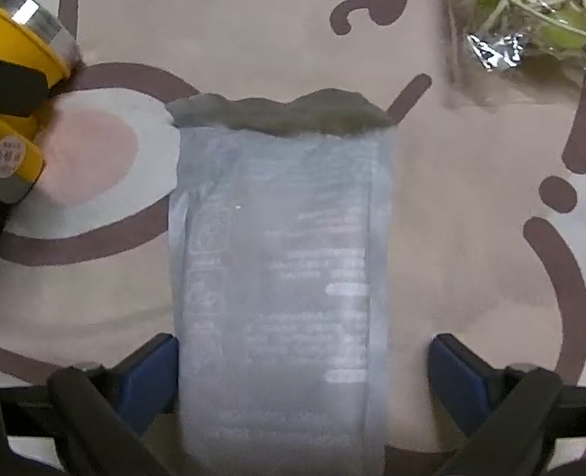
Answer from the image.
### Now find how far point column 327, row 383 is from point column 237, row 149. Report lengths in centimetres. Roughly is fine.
8 cm

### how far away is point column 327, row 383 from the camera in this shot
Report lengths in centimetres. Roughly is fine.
14 cm

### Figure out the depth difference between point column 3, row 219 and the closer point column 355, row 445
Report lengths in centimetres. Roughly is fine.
5 cm

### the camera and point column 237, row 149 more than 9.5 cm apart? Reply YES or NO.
YES

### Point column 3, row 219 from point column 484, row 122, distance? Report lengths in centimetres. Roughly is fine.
19 cm

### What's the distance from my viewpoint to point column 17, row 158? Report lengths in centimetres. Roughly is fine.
17 cm

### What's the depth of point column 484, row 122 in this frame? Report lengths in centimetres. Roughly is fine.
17 cm

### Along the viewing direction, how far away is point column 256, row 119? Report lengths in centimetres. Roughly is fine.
18 cm

